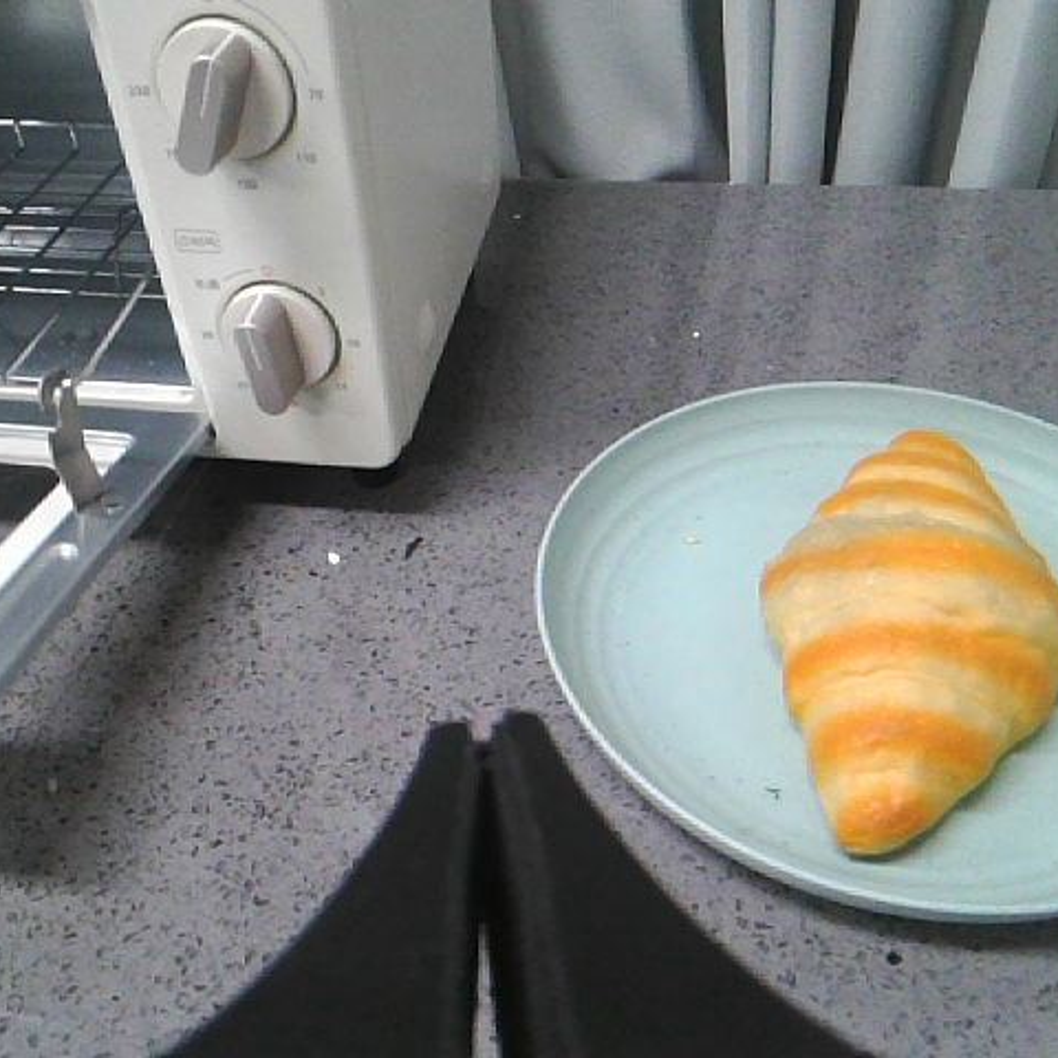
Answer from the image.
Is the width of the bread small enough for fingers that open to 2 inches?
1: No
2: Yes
1

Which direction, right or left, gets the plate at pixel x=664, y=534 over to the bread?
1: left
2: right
2

